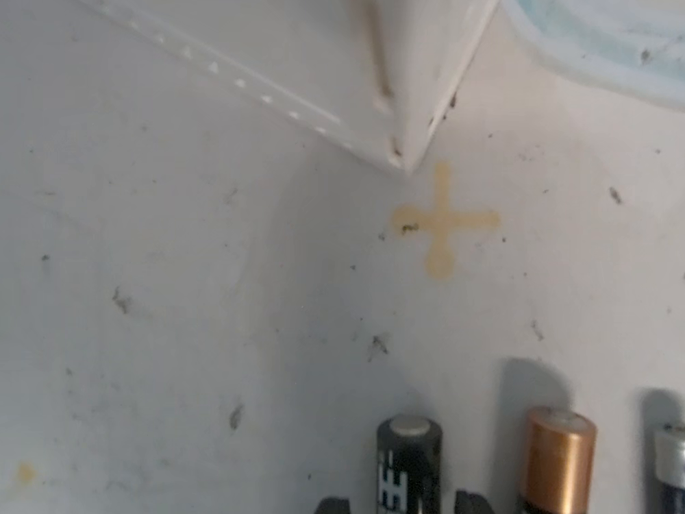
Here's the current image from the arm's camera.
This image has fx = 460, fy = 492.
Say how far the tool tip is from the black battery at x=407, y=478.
0.6 cm.
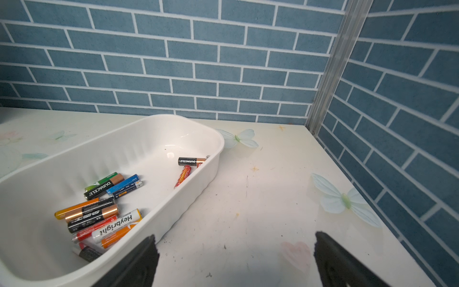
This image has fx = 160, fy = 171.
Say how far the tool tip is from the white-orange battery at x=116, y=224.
17.7 cm.
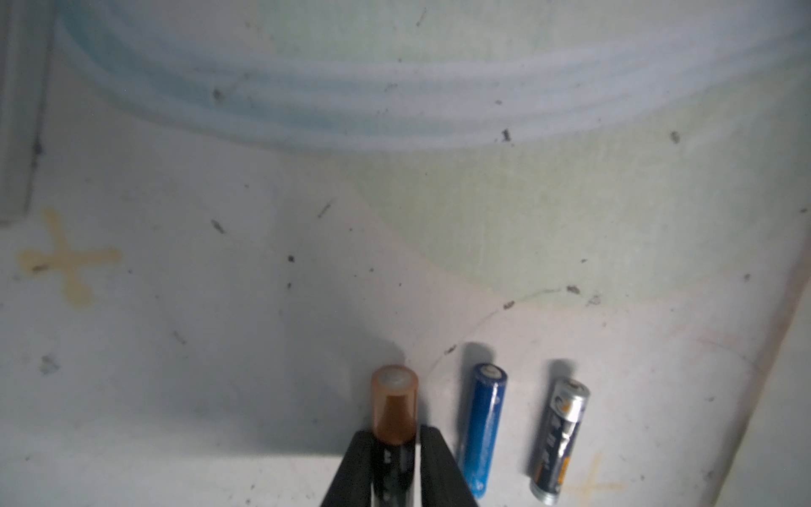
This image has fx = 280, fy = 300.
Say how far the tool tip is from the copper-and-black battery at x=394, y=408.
1.8 cm.
